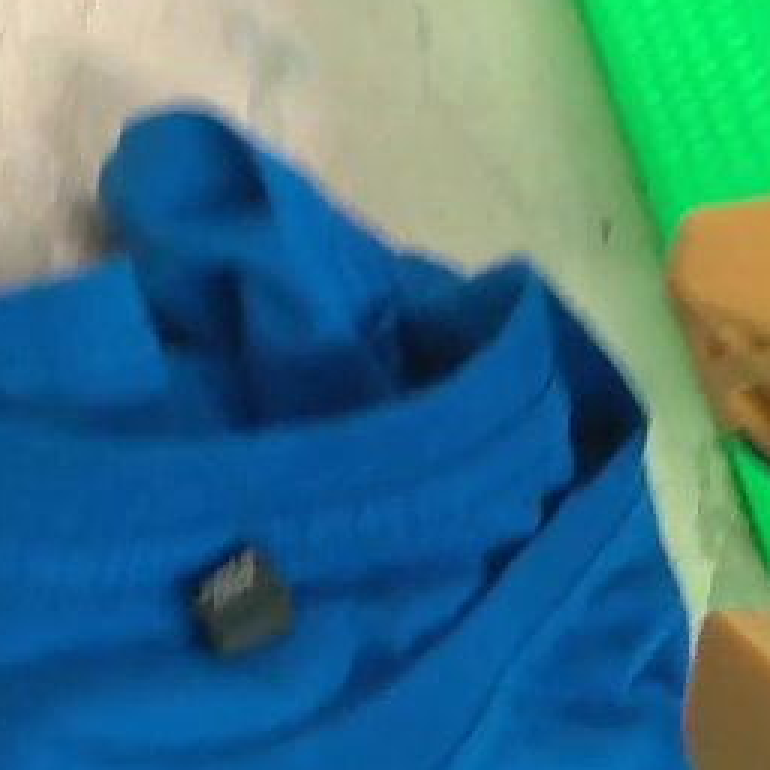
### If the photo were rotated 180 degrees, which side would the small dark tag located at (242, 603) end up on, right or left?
right

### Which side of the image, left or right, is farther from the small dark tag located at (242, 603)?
right

